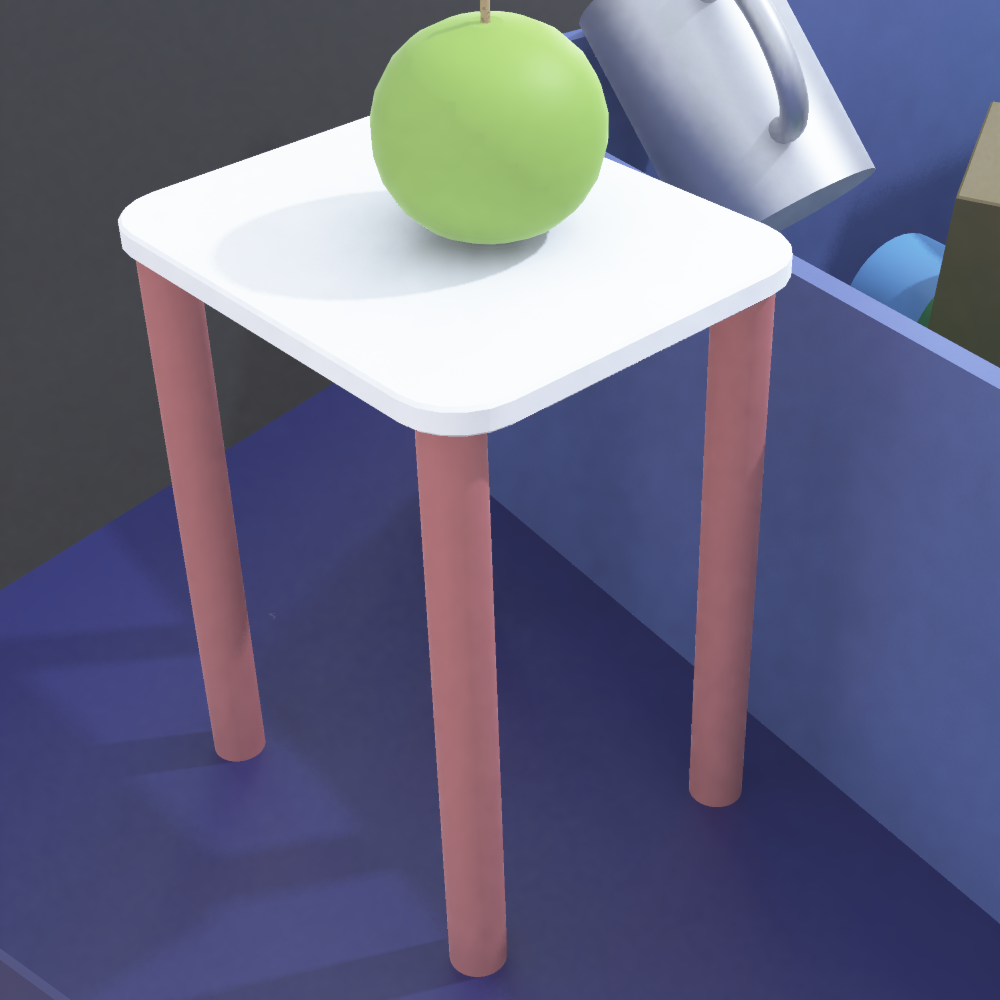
Operator: How far does the camera sit from the point at [369, 760]?
Robot: 58.8cm.
Operator: does the camera sit more than 30cm from the point at [290, 815]
Robot: Yes.
Operator: Compute the depth of the point at [732, 658] in camera coordinates.
Robot: 53.0cm.
Operator: Could you estimate how far the point at [790, 87] is from the camera?
Robot: 58.7cm.
Operator: what is distance of the point at [933, 777] to the camera
Robot: 52.6cm.
Operator: What distance is there between the point at [290, 815] and the point at [790, 87]?
Robot: 29.1cm.
Operator: Find the real distance, not the image one, between the point at [369, 760] and the point at [933, 777].
Robot: 18.4cm.
Operator: what depth is the point at [713, 886] at
Robot: 53.8cm.
